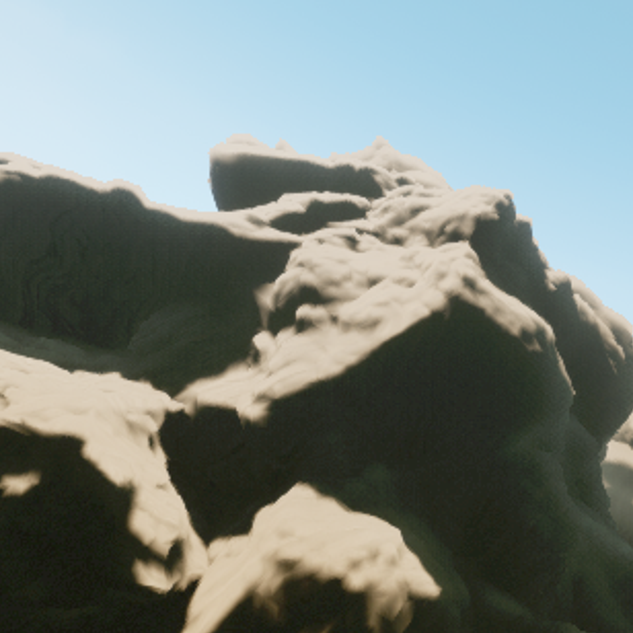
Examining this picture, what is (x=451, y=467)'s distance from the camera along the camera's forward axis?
39.8 meters

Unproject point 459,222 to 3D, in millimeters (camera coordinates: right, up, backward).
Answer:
(11589, 7368, -52461)

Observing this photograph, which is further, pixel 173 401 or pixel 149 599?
pixel 173 401

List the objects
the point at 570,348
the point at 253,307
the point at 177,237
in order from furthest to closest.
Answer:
the point at 570,348, the point at 177,237, the point at 253,307

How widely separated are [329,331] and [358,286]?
17.7 feet

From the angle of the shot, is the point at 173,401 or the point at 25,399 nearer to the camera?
the point at 25,399

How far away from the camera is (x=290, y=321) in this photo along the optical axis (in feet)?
143

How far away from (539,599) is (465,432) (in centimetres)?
1056

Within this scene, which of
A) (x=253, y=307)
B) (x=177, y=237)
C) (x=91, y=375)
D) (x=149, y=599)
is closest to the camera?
(x=149, y=599)

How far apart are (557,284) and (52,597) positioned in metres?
50.3

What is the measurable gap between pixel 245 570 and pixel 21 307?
96.1ft

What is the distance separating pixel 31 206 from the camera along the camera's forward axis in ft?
161

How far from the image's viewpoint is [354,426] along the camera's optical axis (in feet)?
126

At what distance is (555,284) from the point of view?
201 ft

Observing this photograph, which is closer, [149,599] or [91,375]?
[149,599]

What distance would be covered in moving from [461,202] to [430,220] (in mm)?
3636

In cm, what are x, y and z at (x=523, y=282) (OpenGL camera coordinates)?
(1756, 278, -5456)

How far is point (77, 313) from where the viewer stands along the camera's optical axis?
1918 inches

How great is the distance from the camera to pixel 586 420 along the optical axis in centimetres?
5869

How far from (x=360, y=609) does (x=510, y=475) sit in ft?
60.0

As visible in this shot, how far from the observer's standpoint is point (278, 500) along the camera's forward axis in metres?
32.0

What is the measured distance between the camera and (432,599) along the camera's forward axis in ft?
95.8

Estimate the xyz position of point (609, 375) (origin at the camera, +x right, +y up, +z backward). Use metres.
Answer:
(28.59, -5.73, -61.64)
